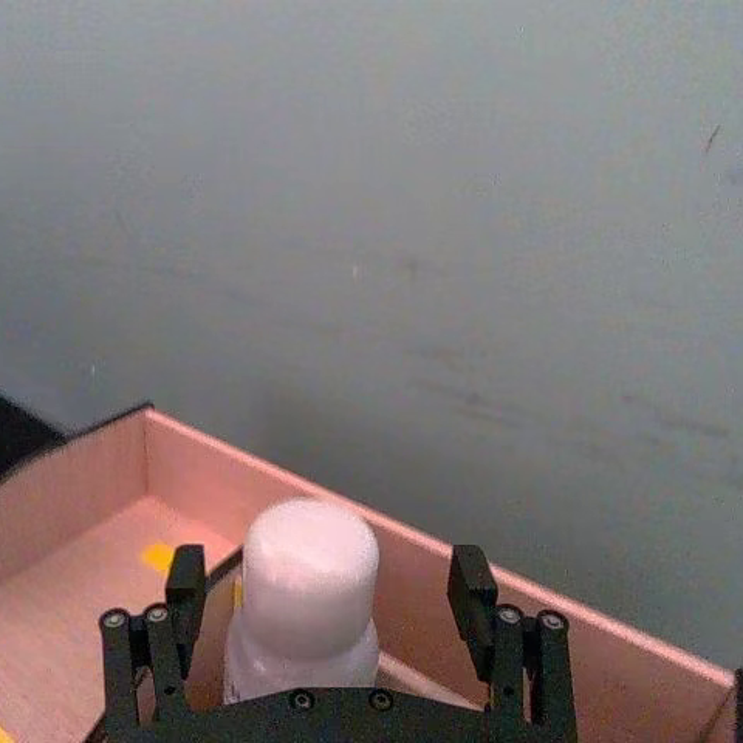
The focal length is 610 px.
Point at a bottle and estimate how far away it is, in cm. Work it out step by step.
Pixel: (301, 630)
Opposite edges: (242, 601), (372, 601)
Span in pixels = 372 - 242 = 130 px
True span ≈ 3.4 cm
Distance from the camera = focal length * true span / span in pixels = 610 * 3.4 / 130 = 16.0 cm
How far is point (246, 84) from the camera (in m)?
0.322
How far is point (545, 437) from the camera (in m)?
0.285
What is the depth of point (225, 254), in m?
0.371
